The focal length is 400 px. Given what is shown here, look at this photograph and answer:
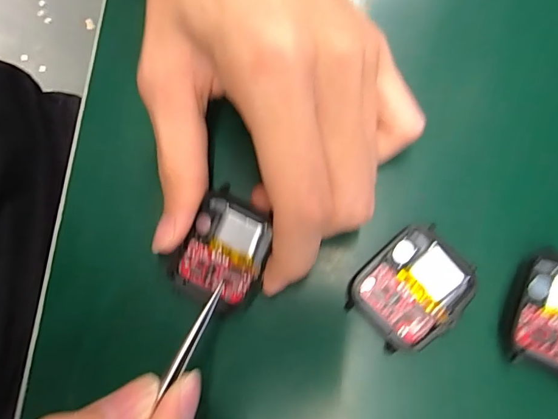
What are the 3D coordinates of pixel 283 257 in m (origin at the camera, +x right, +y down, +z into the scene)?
(0.002, 0.017, 0.141)

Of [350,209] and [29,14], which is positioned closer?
[350,209]

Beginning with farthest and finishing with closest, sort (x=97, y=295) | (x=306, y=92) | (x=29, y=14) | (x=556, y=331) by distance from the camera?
(x=29, y=14), (x=97, y=295), (x=556, y=331), (x=306, y=92)

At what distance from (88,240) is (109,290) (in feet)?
0.08

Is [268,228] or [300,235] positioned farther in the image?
[268,228]

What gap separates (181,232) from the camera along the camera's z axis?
16.0 centimetres

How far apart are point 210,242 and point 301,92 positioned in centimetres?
7.7

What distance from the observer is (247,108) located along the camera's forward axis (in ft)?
0.40

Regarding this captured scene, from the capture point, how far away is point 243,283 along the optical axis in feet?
0.54

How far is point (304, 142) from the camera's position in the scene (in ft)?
0.40

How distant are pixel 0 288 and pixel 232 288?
0.23m

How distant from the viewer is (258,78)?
11.5cm

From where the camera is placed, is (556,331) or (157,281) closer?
(556,331)

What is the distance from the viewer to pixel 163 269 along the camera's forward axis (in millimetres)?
183

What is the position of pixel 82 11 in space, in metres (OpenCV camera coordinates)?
(-0.534, -0.540, 1.126)

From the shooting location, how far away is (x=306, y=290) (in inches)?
7.40

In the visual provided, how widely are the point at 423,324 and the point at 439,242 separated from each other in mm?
33

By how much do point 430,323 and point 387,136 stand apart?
0.08m

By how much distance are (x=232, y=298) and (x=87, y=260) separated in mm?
66

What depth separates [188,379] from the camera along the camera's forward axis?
129 millimetres

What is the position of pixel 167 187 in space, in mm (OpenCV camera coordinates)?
(-43, -8, 157)

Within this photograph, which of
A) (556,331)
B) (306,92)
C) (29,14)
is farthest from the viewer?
(29,14)

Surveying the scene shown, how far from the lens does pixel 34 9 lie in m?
1.10
